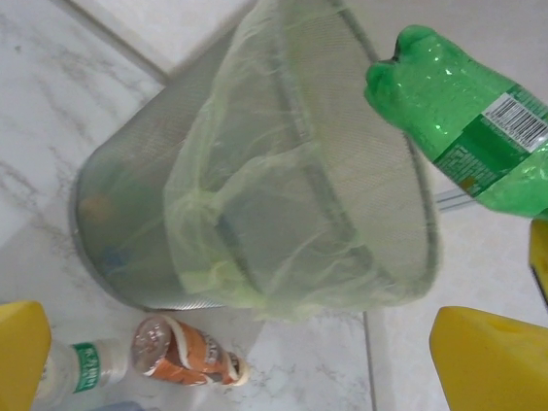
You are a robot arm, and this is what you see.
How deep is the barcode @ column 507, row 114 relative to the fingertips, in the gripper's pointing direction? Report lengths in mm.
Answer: 134 millimetres.
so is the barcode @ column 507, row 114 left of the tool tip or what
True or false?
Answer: false
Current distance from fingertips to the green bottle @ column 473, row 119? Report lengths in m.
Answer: Looks like 0.190 metres.
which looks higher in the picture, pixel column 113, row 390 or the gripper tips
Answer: The gripper tips are higher in the picture.
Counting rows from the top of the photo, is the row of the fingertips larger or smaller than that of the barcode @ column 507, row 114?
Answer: The row number is larger for the fingertips.
